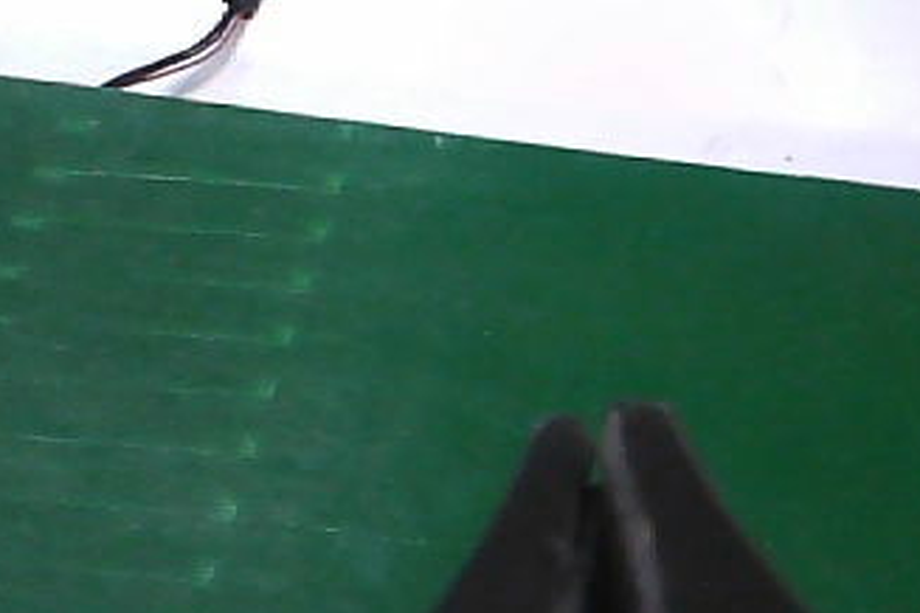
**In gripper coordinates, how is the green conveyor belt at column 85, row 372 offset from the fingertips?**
Left by 122 mm, down by 94 mm and forward by 188 mm

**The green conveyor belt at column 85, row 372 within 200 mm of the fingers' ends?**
No

